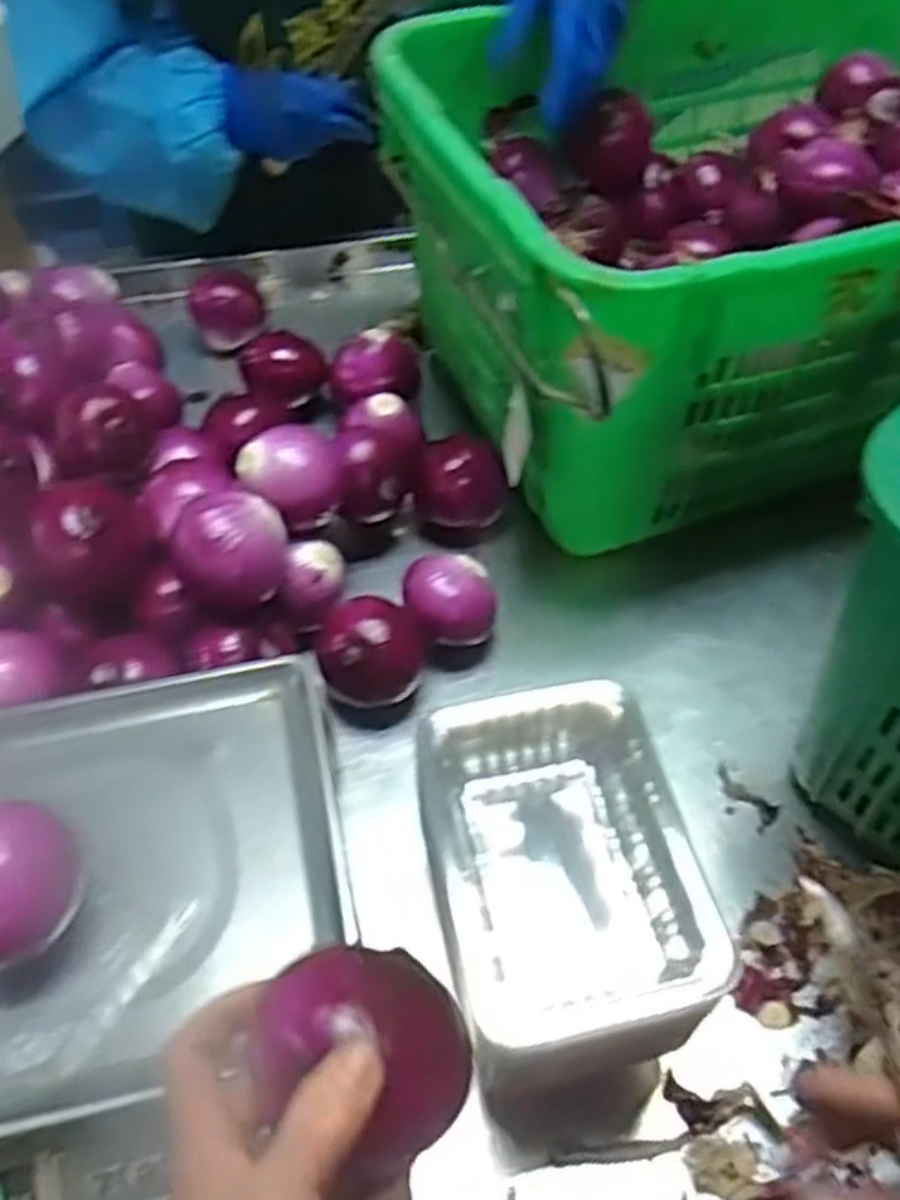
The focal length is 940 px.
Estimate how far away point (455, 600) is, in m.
0.716
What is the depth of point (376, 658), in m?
0.687
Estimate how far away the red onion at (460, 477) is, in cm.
82.6
